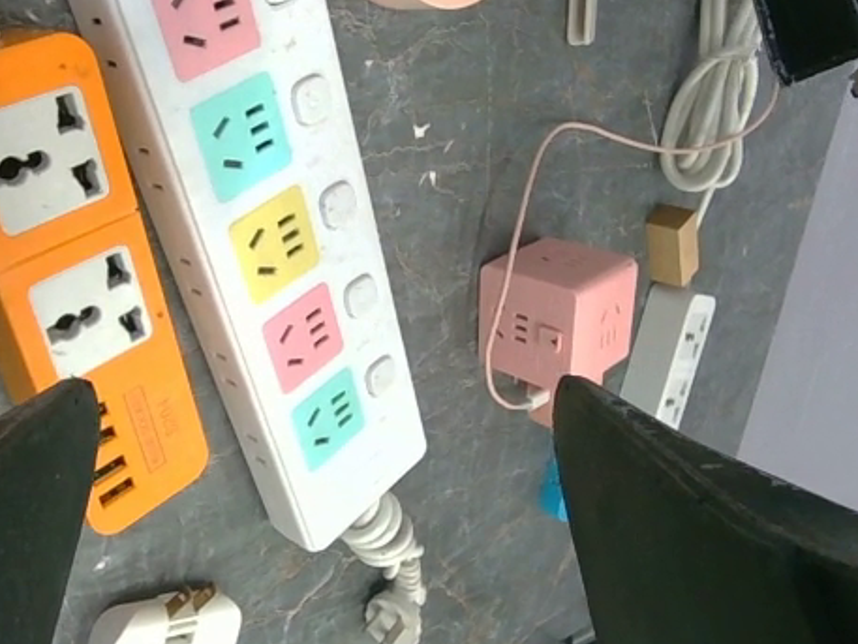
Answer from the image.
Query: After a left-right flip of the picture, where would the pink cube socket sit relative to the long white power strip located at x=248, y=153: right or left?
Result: left
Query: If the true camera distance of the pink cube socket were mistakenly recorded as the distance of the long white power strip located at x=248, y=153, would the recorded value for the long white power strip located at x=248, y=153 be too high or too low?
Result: too high
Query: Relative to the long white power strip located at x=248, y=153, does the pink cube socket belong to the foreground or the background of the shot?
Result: the background
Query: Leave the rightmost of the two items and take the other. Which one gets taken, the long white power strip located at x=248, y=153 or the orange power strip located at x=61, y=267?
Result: the orange power strip
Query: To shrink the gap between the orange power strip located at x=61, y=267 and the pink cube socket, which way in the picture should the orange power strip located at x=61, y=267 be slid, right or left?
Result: right
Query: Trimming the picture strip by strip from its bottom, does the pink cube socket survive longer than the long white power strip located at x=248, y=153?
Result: no
